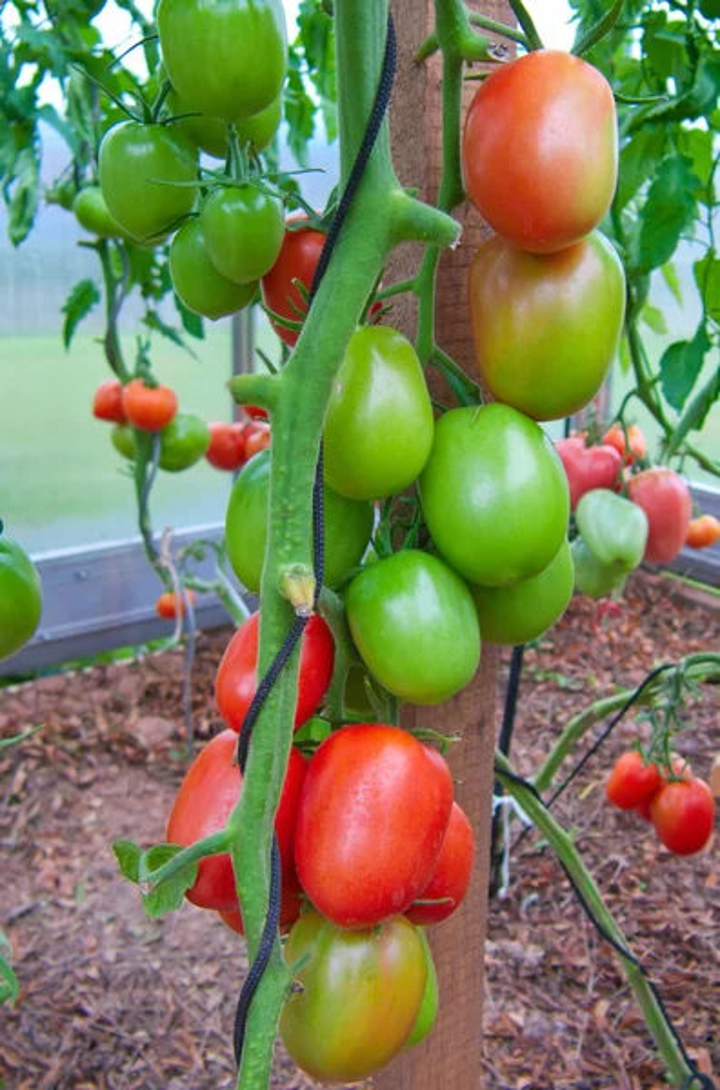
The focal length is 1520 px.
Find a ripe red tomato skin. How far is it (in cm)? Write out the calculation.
Pixel: (371, 823)
Edges: (348, 927), (391, 727)
Size in the image = √((391 − 348)² + (927 − 727)²) = 205 px
Physical size ≈ 7.2 cm
Distance from the camera = focal length × physical size ÷ size in the image = 1520 × 7.2 ÷ 205 = 53.4 cm
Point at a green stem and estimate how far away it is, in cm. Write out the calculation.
Pixel: (597, 914)
Edges: (502, 754), (688, 1074)
Size in the image = √((688 − 502)² + (1074 − 754)²) = 370 px
Physical size ≈ 23.4 cm
Distance from the camera = focal length × physical size ÷ size in the image = 1520 × 23.4 ÷ 370 = 96.1 cm
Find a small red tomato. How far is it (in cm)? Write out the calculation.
Pixel: (215, 812)
Edges: (210, 907), (237, 736)
Size in the image = √((237 − 210)² + (907 − 736)²) = 173 px
Physical size ≈ 6.4 cm
Distance from the camera = focal length × physical size ÷ size in the image = 1520 × 6.4 ÷ 173 = 56.2 cm
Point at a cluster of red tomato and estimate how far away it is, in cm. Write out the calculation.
Pixel: (664, 800)
Edges: (617, 762), (710, 836)
Size in the image = √((710 − 617)² + (836 − 762)²) = 119 px
Physical size ≈ 9.6 cm
Distance from the camera = focal length × physical size ÷ size in the image = 1520 × 9.6 ÷ 119 = 122.6 cm
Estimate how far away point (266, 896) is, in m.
0.502
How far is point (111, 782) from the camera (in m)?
1.710
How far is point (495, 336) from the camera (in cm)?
55.8
